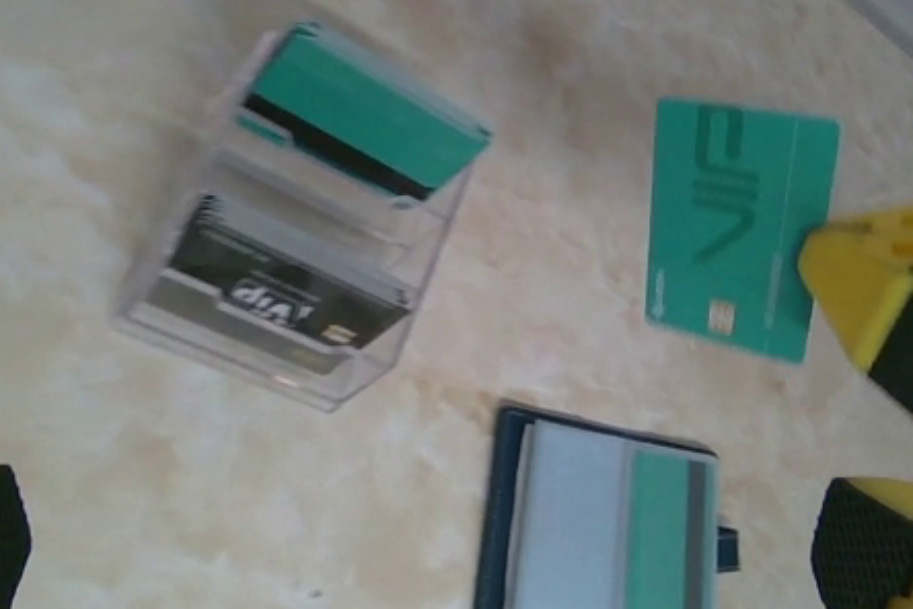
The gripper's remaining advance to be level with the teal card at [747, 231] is 15.6 cm.
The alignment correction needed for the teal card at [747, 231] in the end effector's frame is 10.2 cm right and 4.3 cm down.
